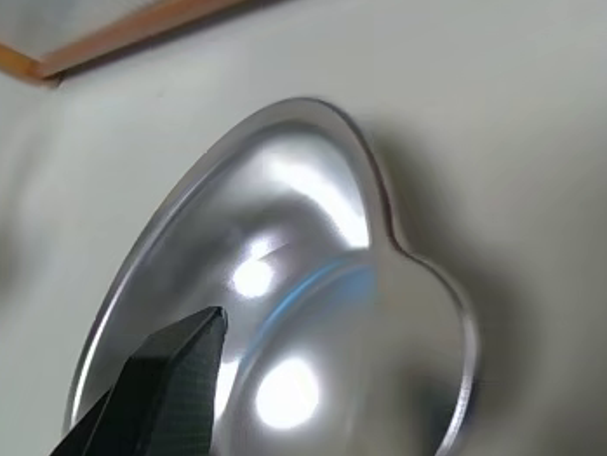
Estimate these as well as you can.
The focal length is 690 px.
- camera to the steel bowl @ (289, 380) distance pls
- Approximately 20.1 centimetres.
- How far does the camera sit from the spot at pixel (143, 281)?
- I'd estimate 22.0 centimetres.
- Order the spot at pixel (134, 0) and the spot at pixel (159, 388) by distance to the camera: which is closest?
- The spot at pixel (159, 388) sits closer.
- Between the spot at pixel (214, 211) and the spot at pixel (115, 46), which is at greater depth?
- The spot at pixel (115, 46) is the more distant one.
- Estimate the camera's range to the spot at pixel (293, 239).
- About 19.7 centimetres from the camera.
